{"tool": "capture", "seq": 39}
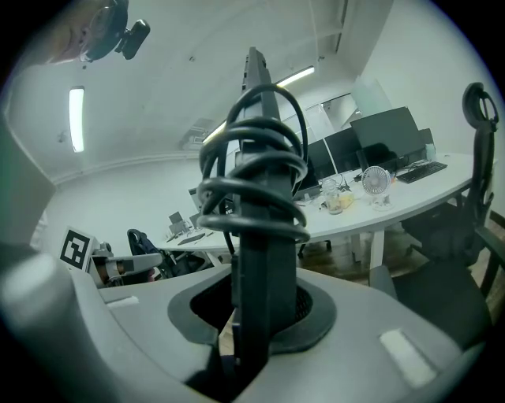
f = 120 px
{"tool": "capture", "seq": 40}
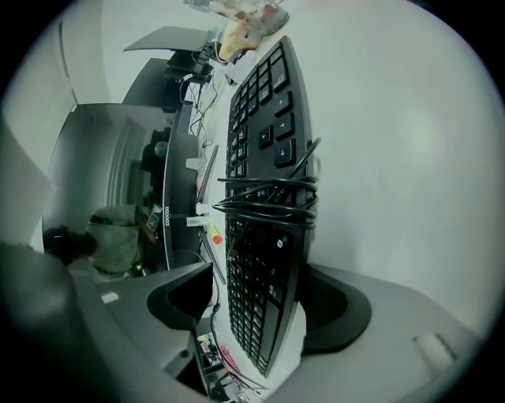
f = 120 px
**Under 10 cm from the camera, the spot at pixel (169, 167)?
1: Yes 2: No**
2

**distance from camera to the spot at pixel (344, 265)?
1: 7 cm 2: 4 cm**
1

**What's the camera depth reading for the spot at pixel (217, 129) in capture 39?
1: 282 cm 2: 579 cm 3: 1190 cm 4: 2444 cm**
1

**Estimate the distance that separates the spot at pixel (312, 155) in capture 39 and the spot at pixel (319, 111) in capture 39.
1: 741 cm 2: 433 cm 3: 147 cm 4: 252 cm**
4

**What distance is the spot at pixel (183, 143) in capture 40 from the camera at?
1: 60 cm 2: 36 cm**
2

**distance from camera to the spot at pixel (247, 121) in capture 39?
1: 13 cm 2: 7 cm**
2

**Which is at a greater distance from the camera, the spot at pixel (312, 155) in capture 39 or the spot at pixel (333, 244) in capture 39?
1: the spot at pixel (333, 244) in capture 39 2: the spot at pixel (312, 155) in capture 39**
1

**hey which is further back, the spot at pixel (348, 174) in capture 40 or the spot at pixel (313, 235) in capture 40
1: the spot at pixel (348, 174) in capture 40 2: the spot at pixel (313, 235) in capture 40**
2

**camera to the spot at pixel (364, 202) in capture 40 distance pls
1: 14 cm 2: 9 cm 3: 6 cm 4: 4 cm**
3

